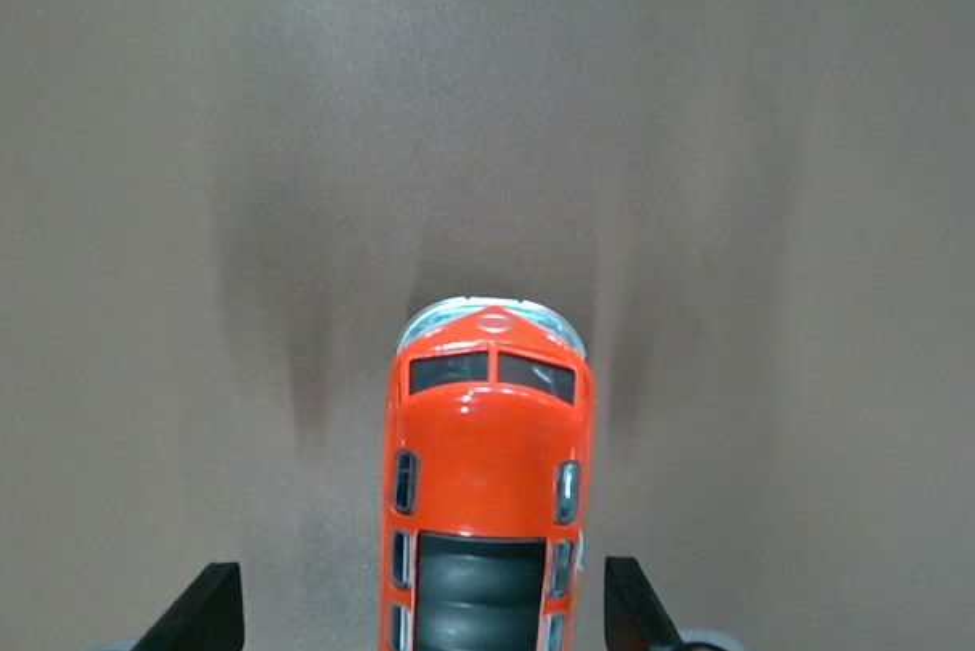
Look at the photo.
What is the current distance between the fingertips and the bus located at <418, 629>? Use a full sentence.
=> The distance separating the bus located at <418, 629> from the fingertips is 3.2 cm.
